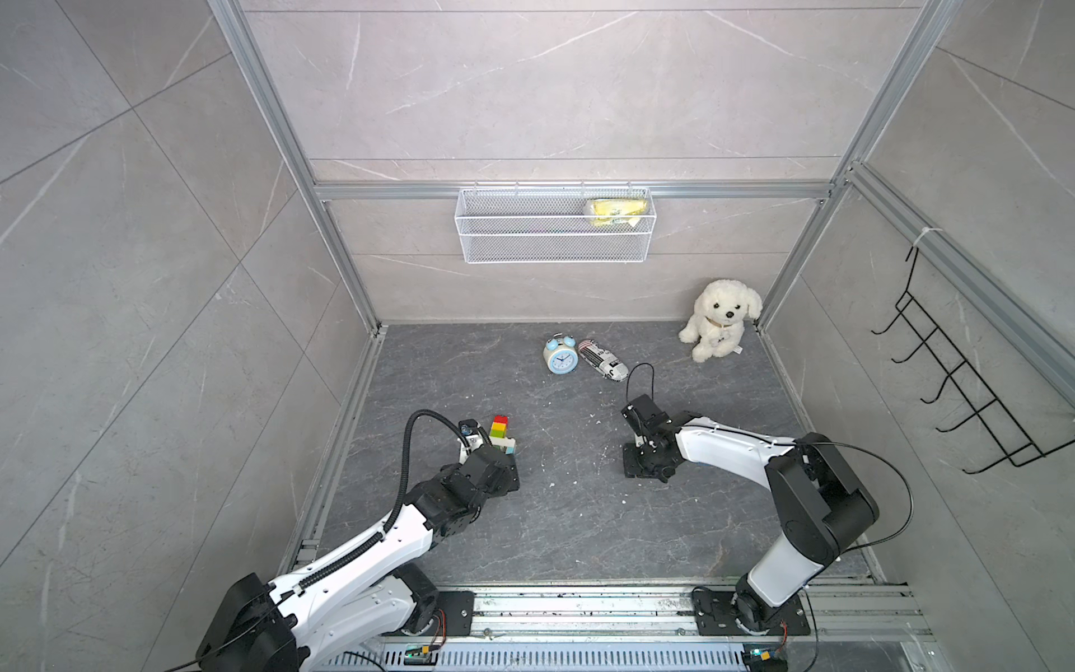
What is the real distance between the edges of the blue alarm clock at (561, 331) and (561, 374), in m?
0.117
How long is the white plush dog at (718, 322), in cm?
23.7
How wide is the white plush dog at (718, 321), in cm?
16.9
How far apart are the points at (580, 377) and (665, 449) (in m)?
0.450
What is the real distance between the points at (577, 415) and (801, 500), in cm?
60.1
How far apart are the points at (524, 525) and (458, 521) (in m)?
0.313
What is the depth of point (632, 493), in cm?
89.8
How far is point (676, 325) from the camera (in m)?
1.228
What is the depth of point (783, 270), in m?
1.123
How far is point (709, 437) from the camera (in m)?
0.610
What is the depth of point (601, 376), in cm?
110.2
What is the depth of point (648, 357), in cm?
114.7
